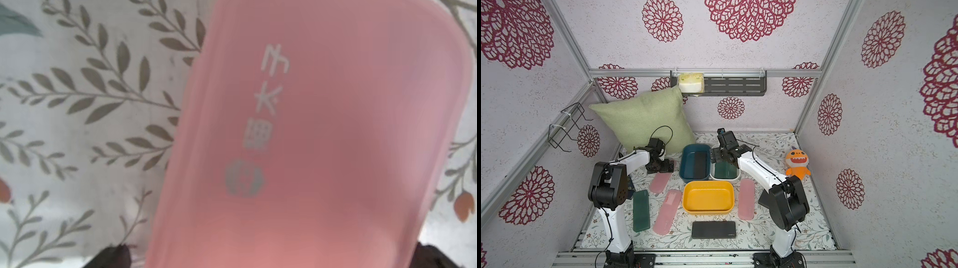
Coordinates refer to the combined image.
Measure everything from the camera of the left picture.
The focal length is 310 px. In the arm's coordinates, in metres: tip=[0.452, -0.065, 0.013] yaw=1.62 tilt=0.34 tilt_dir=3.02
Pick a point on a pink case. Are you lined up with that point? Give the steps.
Pink case: pixel (302, 159)
Where the gripper would land: (278, 262)
Error right in the picture ≈ 0.007 m
Error up in the picture ≈ 0.033 m
Picture right, in the arm's axes = (cos(yaw), sin(yaw)) = (cos(1.62), sin(1.62)) = (-0.049, 0.999)
Picture up, in the arm's axes = (-sin(yaw), cos(yaw)) = (-0.999, -0.049)
Move = error right × picture right + error up × picture up = 0.007 × (-0.049, 0.999) + 0.033 × (-0.999, -0.049) = (-0.033, 0.005) m
Goal = tip + move = (0.452, -0.065) + (-0.033, 0.005) = (0.419, -0.060) m
Length of the move = √((-0.033)² + 0.005²) = 0.033 m
Lined up (within 0.02 m)? 0.033 ≥ 0.02, so no
